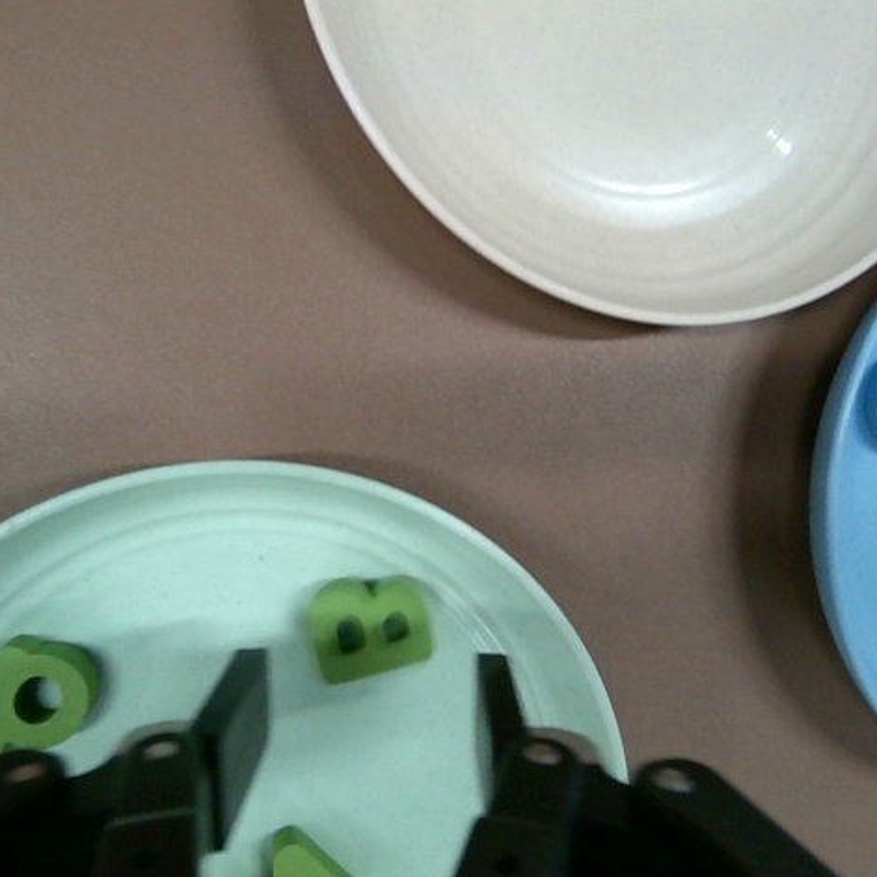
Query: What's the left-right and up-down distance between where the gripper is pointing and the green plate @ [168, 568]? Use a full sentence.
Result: In the wrist camera view, aligning the jaws with the green plate takes a move of 5.1 cm left and 2.8 cm up.
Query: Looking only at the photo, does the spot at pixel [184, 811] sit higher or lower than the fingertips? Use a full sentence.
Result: The spot at pixel [184, 811] is lower in the photo.
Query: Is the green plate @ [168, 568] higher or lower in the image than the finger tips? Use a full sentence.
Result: In the image, the green plate @ [168, 568] appears higher than the finger tips.
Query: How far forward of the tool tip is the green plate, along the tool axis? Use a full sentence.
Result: The approach depth from the fingertips to the green plate is about 1.7 cm.
